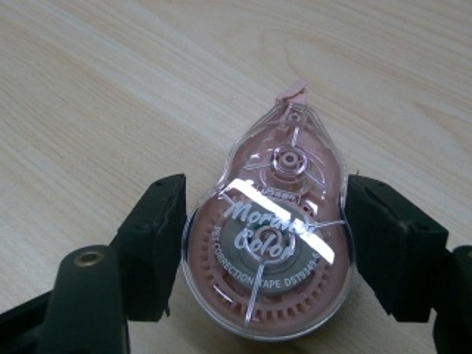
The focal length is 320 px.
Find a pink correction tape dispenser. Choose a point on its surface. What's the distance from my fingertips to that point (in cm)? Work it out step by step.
Where the fingertips would meet: pixel (263, 195), depth ~ 11.2 cm
Pink correction tape dispenser: pixel (267, 250), depth ~ 7.9 cm
Forward = object depth - fingertip depth = 7.9 - 11.2 = -3.3 cm
Right of the fingertips ~ -0.2 cm
Down from the fingertips ~ 1.1 cm
Distance = sqrt(forward**2 + right**2 + down**2) = sqrt((-3.3)**2 + (-0.2)**2 + 1.1**2) = 3.5 cm
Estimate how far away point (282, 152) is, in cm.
9.3
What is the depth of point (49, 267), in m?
0.114
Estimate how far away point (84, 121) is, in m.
0.141
